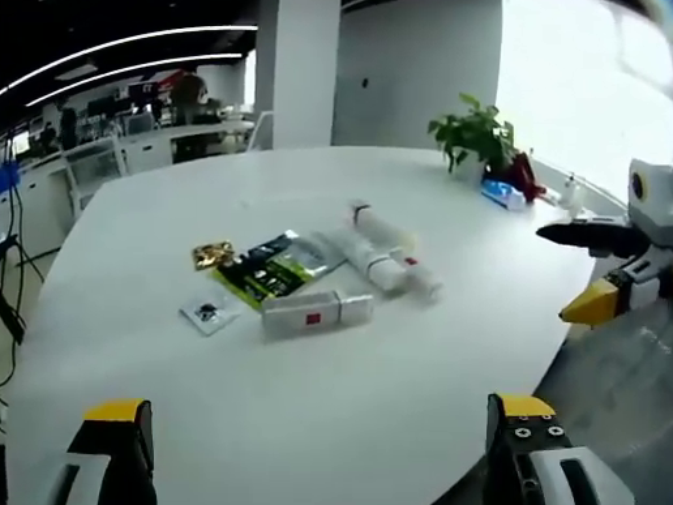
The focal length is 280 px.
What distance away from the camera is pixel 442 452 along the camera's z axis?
0.174 meters

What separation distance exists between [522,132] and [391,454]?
2.645 metres

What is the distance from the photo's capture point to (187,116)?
9.338 feet

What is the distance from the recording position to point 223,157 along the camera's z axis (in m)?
1.003

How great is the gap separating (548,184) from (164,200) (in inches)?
101.13

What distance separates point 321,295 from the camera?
0.966 feet

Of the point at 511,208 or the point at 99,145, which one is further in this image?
the point at 99,145

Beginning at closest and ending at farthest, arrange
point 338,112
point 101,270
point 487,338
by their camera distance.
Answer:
point 487,338
point 101,270
point 338,112

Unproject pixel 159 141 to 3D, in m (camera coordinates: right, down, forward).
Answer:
(-1.409, -0.935, 1.778)

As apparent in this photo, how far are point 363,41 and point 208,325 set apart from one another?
383.1cm

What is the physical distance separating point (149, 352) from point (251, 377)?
0.119 m

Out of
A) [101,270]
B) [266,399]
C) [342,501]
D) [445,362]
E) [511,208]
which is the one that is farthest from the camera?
[511,208]

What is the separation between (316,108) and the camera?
2.778 metres

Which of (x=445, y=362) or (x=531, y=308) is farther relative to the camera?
(x=531, y=308)

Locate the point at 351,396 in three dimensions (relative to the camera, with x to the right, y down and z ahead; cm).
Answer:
(1.5, 12.7, 22.2)

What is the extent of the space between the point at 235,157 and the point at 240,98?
390.9 cm

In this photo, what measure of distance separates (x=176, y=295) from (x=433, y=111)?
294.9 cm

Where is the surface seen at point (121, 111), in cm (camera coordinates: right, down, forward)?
(-346.9, -244.4, 308.5)

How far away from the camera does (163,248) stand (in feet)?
1.318

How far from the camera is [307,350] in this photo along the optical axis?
0.865ft

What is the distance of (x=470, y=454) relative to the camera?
0.169m

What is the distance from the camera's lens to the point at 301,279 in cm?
35.7

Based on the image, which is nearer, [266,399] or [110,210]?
[266,399]
